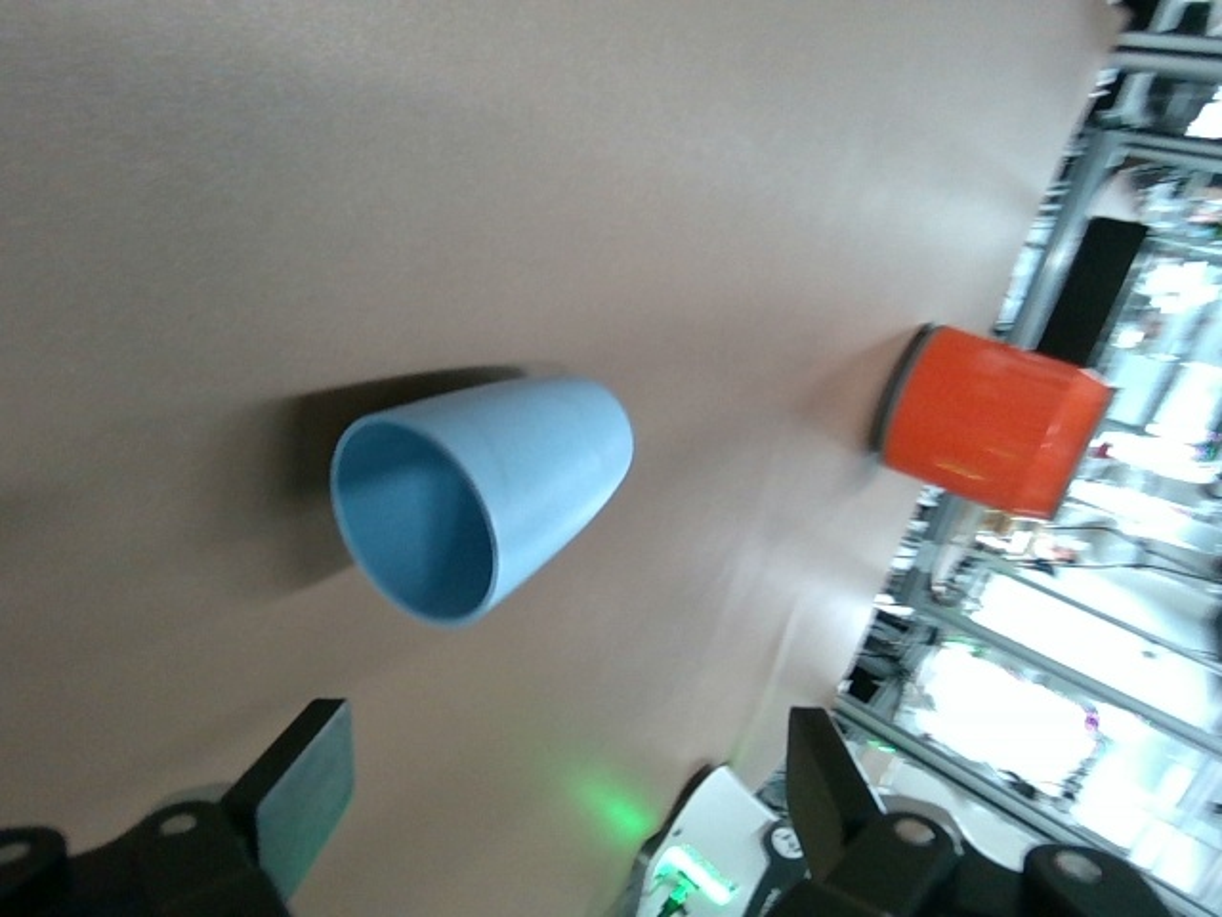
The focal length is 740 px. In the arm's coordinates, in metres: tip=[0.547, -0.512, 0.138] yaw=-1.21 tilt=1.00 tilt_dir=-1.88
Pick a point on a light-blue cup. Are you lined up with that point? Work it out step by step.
Light-blue cup: at (440, 516)
Where the gripper would land if lowered straight down: (239, 498)
Error right in the picture: about 0.059 m
Error up in the picture: about -0.038 m
Picture right, in the arm's axes = (cos(yaw), sin(yaw)) = (cos(-1.21), sin(-1.21)) = (0.353, -0.936)
Picture up, in the arm's axes = (-sin(yaw), cos(yaw)) = (0.936, 0.353)
Move = error right * picture right + error up * picture up = 0.059 * (0.353, -0.936) + (-0.038) * (0.936, 0.353) = (-0.015, -0.069) m
Goal = tip + move = (0.547, -0.512) + (-0.015, -0.069) = (0.532, -0.581) m
Length of the move = sqrt((-0.015)^2 + (-0.069)^2) = 0.071 m
Lined up (within 0.02 m)? 0.071 >= 0.02, so no
